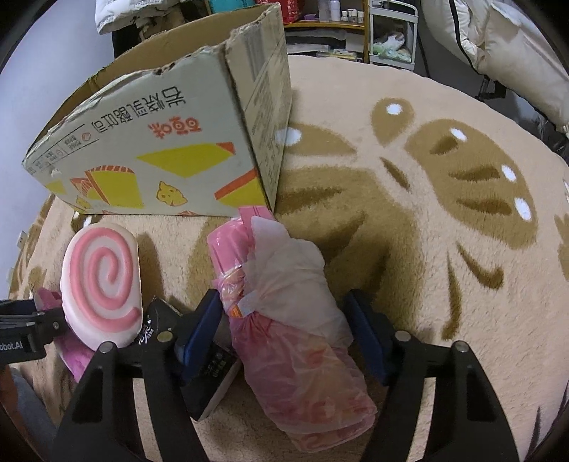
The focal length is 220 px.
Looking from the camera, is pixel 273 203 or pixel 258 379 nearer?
pixel 258 379

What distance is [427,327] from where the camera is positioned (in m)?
0.096

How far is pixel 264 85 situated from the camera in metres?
0.093

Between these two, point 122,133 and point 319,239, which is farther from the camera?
point 319,239

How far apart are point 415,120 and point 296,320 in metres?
0.217

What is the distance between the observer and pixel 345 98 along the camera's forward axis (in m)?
0.204

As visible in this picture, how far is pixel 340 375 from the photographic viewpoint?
0.078 m

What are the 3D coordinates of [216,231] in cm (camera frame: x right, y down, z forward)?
(-3.9, -0.3, 12.2)

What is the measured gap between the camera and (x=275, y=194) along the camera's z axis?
144 millimetres

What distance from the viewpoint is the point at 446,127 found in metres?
0.164

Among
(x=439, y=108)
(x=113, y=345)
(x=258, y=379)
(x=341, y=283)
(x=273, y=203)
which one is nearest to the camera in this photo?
(x=113, y=345)

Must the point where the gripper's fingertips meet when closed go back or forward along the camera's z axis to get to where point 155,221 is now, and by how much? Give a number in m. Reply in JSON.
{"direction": "forward", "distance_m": 0.027}

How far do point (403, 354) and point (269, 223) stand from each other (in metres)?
0.086

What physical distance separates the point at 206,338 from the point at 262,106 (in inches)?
4.37

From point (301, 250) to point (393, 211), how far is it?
72 mm

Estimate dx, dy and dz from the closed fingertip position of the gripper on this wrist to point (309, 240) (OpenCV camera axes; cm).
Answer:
(1.4, -3.4, 0.2)

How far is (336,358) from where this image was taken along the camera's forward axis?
0.271 ft

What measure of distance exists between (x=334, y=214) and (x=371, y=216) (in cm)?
2.4

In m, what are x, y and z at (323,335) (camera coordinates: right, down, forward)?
(0.017, 0.044, 0.089)

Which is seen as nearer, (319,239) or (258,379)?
(258,379)

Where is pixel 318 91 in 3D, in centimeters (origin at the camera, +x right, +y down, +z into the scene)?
(4.1, -17.2, 21.8)

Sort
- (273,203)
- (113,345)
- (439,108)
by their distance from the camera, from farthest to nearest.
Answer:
(439,108), (273,203), (113,345)

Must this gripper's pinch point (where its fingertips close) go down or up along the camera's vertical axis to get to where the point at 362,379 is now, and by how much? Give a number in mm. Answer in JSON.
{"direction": "down", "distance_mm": 29}

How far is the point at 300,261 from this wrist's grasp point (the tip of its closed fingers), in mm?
36

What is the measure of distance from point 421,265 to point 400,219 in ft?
0.109

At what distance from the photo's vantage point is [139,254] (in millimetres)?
145

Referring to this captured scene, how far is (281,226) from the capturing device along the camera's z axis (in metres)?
0.116
